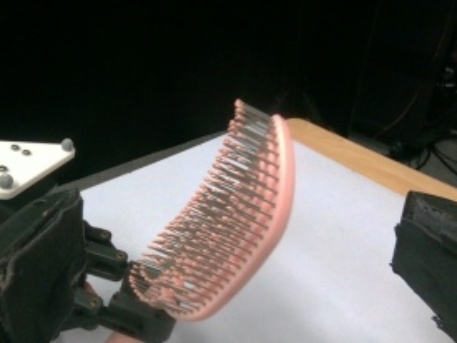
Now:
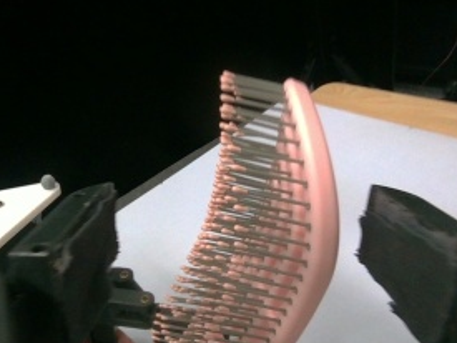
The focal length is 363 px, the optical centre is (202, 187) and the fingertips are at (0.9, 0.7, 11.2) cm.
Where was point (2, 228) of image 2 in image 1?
[31, 172]
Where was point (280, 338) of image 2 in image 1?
[223, 293]
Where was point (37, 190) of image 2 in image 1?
[57, 149]
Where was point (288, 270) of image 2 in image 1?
[243, 247]
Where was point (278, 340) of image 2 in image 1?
[222, 294]
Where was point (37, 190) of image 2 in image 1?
[57, 149]
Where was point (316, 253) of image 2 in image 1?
[265, 242]
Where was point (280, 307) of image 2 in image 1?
[231, 270]
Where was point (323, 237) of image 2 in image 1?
[272, 234]
